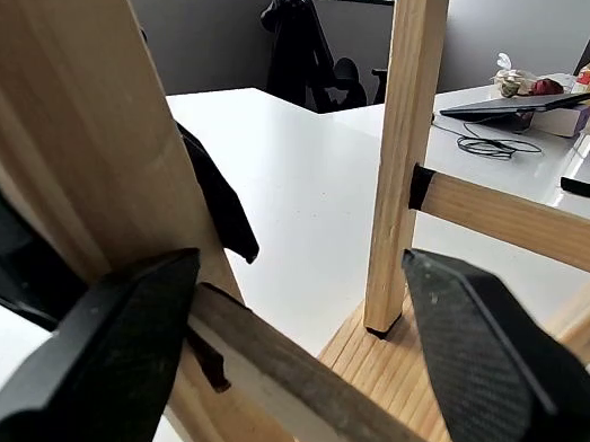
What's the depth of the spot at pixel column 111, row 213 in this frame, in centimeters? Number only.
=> 8.1
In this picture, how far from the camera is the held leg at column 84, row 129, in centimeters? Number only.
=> 7.4
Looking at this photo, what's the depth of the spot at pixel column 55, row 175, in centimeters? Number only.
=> 7.4
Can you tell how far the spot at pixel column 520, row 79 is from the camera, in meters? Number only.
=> 0.765
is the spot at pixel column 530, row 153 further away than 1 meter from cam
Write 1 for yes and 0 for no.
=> 0
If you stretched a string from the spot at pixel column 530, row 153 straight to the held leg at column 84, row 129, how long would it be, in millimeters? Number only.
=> 677
